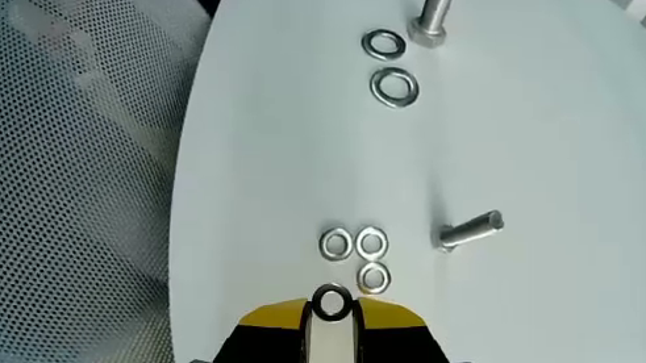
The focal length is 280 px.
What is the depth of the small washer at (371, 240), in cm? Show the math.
Actual size ≈ 2.0 cm
Edges: (371, 226), (371, 261)
Size in pixels = 261 - 226 = 35 px
Depth = focal length * actual size / size in pixels = 280 * 2.0 / 35 = 16.0 cm
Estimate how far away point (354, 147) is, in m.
0.17
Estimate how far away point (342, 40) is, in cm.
20.6
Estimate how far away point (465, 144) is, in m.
0.17
